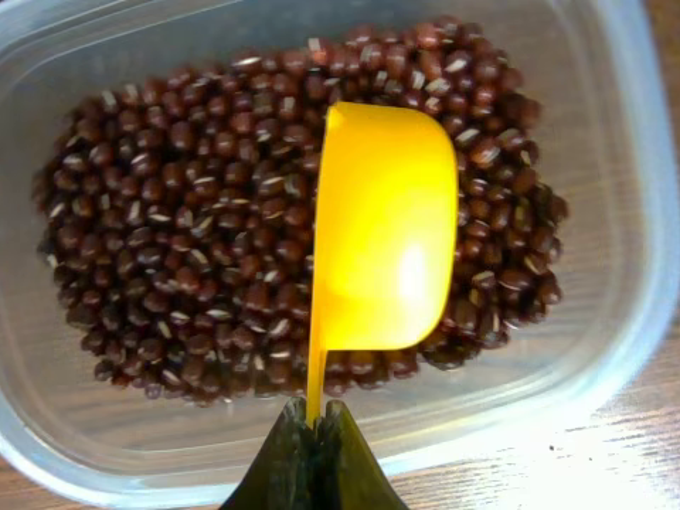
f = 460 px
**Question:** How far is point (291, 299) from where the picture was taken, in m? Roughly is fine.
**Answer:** Close to 0.12 m.

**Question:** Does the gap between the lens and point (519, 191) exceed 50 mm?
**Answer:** yes

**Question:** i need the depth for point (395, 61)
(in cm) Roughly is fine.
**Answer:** Roughly 12 cm from the viewpoint.

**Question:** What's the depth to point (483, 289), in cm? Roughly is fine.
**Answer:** It's 13 cm away.

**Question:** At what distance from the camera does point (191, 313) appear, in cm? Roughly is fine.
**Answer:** Roughly 12 cm from the viewpoint.

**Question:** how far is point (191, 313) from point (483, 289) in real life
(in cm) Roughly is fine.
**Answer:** Roughly 8 cm.

